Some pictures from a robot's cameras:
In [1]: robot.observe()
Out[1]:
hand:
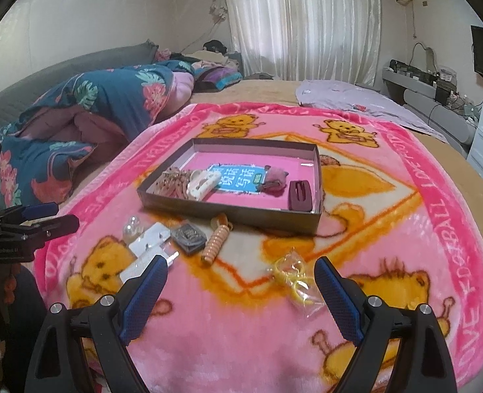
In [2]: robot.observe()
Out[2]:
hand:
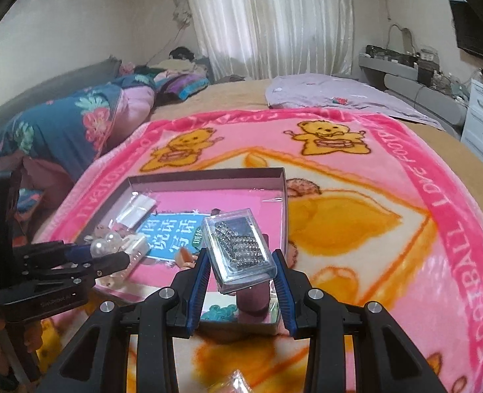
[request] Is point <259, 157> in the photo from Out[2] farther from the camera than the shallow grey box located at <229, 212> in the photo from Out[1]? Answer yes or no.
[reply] yes
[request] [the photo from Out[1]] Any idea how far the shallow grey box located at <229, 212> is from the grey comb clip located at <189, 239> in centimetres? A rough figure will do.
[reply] 7 cm
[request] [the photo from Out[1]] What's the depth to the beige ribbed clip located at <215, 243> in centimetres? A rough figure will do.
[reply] 25 cm
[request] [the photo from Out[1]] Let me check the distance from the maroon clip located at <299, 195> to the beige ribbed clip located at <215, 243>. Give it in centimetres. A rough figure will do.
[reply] 15 cm
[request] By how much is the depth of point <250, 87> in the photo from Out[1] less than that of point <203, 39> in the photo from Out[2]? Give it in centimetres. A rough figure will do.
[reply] 72 cm
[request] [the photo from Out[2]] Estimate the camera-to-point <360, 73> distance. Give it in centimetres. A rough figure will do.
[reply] 205 cm
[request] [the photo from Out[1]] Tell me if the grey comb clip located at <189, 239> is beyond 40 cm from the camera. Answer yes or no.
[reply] no
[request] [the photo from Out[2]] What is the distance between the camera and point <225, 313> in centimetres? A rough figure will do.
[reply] 17 cm
